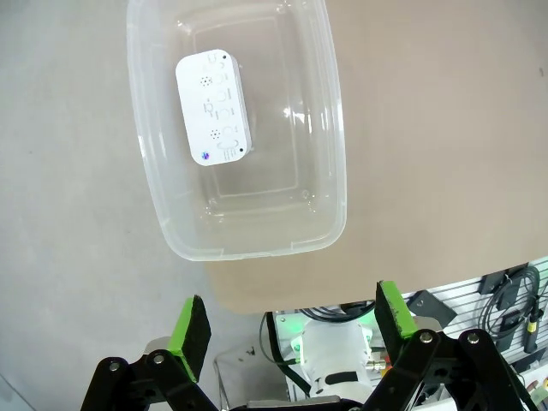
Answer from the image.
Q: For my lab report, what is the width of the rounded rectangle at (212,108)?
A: About 7.5 centimetres.
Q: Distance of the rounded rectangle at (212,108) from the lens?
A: About 34.4 centimetres.
